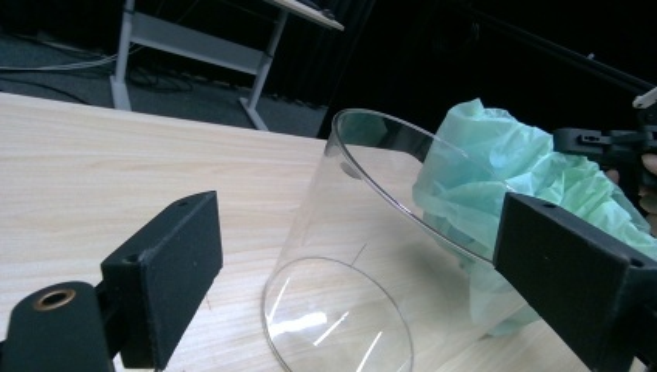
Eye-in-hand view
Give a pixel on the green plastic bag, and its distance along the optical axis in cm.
(535, 179), 30 cm
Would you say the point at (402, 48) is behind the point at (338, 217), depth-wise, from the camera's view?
yep
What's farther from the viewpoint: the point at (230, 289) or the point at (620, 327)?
It would be the point at (230, 289).
